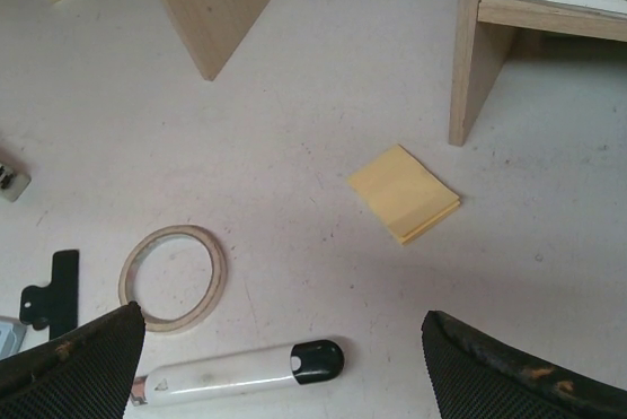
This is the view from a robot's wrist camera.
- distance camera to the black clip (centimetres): 38
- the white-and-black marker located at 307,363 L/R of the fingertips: right
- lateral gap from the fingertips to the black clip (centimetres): 20 left
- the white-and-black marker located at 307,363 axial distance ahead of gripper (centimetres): 6
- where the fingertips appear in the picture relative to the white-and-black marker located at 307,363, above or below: above
